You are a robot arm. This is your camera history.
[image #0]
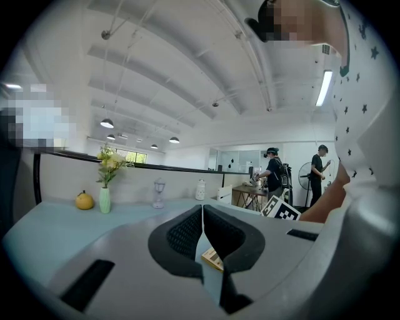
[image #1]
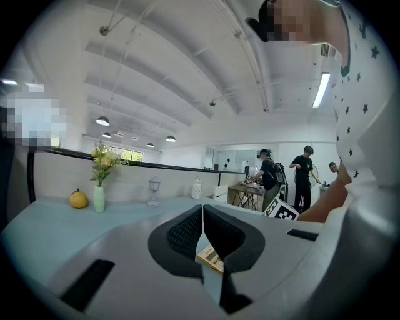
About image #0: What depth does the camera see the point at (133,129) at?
about 5.13 meters

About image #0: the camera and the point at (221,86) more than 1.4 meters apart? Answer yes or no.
yes

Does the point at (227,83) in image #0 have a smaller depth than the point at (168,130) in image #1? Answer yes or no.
yes

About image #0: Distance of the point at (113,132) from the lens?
about 4.47 meters

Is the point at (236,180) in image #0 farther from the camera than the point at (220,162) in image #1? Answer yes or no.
no

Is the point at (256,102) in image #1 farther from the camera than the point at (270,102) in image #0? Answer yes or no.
yes

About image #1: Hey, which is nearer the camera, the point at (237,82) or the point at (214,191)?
the point at (214,191)

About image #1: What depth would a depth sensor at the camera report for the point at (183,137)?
about 5.79 meters

